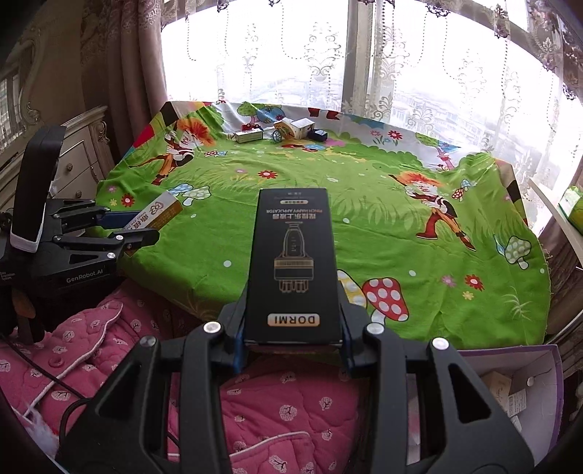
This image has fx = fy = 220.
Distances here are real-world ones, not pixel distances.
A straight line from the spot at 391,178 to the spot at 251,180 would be 297 millimeters long.
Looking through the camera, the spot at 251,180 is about 410 millimeters away.
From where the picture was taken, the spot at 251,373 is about 232 millimeters away.
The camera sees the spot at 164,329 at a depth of 266 millimeters.
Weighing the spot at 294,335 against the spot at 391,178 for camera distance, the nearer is the spot at 294,335.
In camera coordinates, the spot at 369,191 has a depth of 394 millimeters.
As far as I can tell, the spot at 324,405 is 176 millimeters from the camera.
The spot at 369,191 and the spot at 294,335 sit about 361 millimeters from each other.
